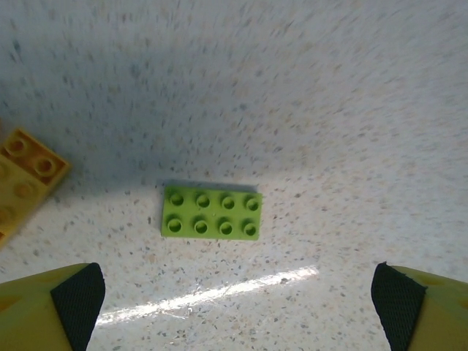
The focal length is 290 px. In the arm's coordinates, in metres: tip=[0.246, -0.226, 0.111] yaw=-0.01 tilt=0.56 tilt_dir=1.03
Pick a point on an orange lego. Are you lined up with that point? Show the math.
Orange lego: at (25, 172)
Going straight down, the gripper lands at: (197, 230)
Offset right in the image ~ -0.089 m
Offset up in the image ~ 0.035 m
Image right, in the arm's axes = (cos(yaw), sin(yaw)) = (cos(-0.01), sin(-0.01)) = (1.000, -0.010)
Image up, in the arm's axes = (-sin(yaw), cos(yaw)) = (0.010, 1.000)
Move = offset right * image right + offset up * image up = -0.089 * (1.000, -0.010) + 0.035 * (0.010, 1.000) = (-0.089, 0.036) m
Target = tip + move = (0.246, -0.226) + (-0.089, 0.036) = (0.157, -0.190) m
Distance to move = sqrt((-0.089)**2 + 0.036**2) = 0.096 m
Lined up (within 0.02 m)? 0.096 >= 0.02, so no
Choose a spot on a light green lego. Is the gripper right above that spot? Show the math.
Light green lego: at (212, 213)
Going straight down, the gripper lands at: (197, 230)
Offset right in the image ~ 0.011 m
Offset up in the image ~ 0.010 m
Image right, in the arm's axes = (cos(yaw), sin(yaw)) = (cos(-0.01), sin(-0.01)) = (1.000, -0.010)
Image up, in the arm's axes = (-sin(yaw), cos(yaw)) = (0.010, 1.000)
Move = offset right * image right + offset up * image up = 0.011 * (1.000, -0.010) + 0.010 * (0.010, 1.000) = (0.011, 0.010) m
Target = tip + move = (0.246, -0.226) + (0.011, 0.010) = (0.257, -0.216) m
Distance to move = sqrt(0.011**2 + 0.010**2) = 0.015 m
Lined up (within 0.02 m)? 0.015 < 0.02, so yes
